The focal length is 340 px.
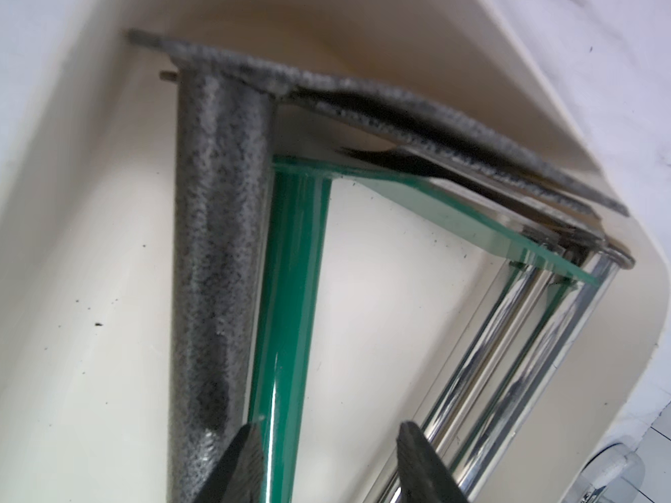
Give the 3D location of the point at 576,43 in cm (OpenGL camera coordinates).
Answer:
(13.0, 10.6, -19.1)

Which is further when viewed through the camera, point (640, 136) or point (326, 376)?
point (640, 136)

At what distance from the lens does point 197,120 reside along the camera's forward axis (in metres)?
0.070

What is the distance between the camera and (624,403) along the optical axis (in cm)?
18.7

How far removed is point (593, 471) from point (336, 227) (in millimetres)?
480

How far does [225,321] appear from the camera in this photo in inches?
3.36

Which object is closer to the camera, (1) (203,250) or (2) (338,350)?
(1) (203,250)

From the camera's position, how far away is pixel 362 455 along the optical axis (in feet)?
0.730

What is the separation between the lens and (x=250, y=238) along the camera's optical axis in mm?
82

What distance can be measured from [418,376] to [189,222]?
7.29 inches

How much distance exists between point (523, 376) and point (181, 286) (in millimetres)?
163

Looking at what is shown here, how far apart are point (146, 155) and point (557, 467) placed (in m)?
0.248

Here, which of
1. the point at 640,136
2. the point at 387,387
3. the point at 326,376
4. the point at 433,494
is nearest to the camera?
the point at 433,494

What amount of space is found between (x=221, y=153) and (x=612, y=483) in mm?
585

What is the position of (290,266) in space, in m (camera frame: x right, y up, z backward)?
(-0.016, -0.005, -0.120)

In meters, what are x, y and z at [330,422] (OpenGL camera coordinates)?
(-0.003, -0.093, -0.199)

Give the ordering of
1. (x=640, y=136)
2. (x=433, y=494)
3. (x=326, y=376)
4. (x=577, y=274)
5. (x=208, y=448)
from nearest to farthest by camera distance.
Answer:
(x=433, y=494) → (x=208, y=448) → (x=577, y=274) → (x=326, y=376) → (x=640, y=136)

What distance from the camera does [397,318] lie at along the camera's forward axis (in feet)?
0.637

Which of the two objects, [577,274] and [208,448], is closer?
[208,448]

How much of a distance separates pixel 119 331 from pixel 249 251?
0.085m

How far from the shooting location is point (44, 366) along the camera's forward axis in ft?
0.402

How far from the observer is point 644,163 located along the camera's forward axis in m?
0.260

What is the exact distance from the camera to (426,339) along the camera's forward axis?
211 mm
